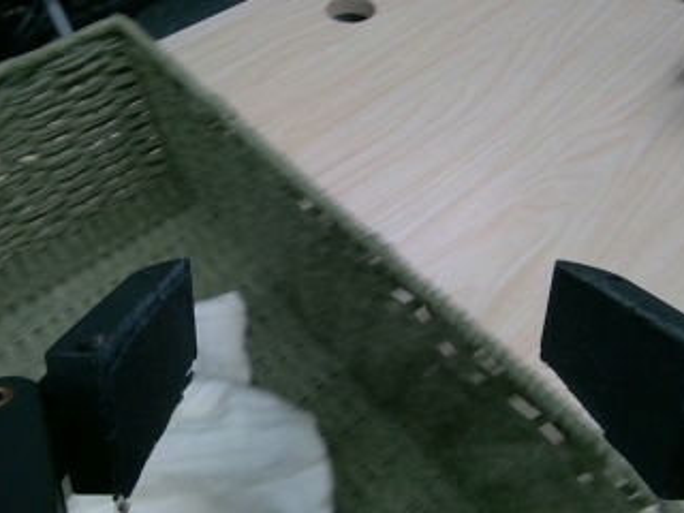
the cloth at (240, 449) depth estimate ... 7.3 inches.
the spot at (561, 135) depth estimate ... 14.2 inches.
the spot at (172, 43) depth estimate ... 16.7 inches.
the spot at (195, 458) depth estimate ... 7.2 inches.
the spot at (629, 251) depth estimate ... 12.0 inches.
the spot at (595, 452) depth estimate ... 4.7 inches.
